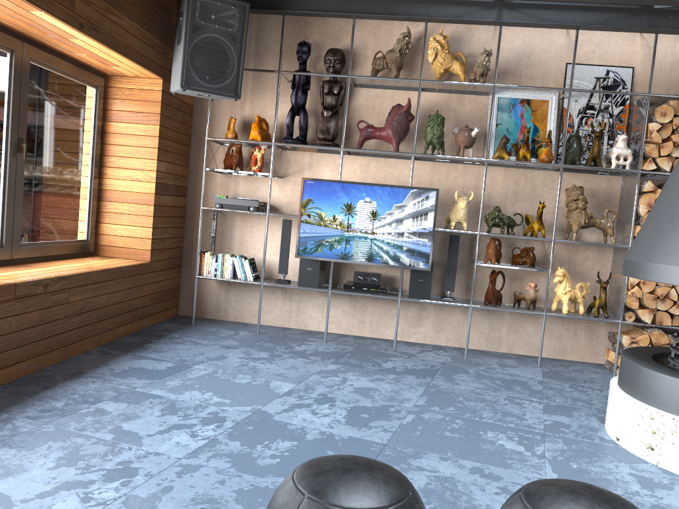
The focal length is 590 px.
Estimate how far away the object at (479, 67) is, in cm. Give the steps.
Edge pixels: (488, 49), (476, 82)
Real size ≈ 27.2 cm
Apparent size = √((488 - 476)² + (82 - 49)²) = 35 px
Distance from the camera = focal length × real size / apparent size = 590 × 27.2 / 35 = 458.5 cm
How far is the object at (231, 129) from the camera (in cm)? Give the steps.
Edge pixels: (231, 116), (231, 139)
Real size ≈ 19.1 cm
Apparent size = 139 - 116 = 23 px
Distance from the camera = focal length × real size / apparent size = 590 × 19.1 / 23 = 490.0 cm
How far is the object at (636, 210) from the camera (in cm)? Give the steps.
Edge pixels: (619, 209), (651, 209)
Real size ≈ 24.5 cm
Apparent size = 651 - 619 = 32 px
Distance from the camera = focal length × real size / apparent size = 590 × 24.5 / 32 = 451.7 cm
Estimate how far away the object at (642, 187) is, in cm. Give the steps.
Edge pixels: (624, 184), (658, 186)
Real size ≈ 26.7 cm
Apparent size = √((658 - 624)² + (186 - 184)²) = 34 px
Distance from the camera = focal length × real size / apparent size = 590 × 26.7 / 34 = 463.3 cm
